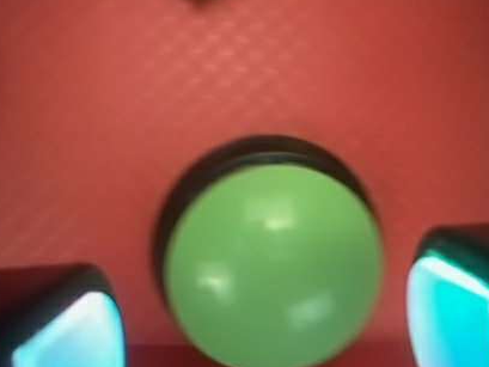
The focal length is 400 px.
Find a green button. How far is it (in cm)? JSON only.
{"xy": [269, 265], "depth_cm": 12.8}
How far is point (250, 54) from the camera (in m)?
0.159
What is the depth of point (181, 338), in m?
0.159
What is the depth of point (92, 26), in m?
0.150
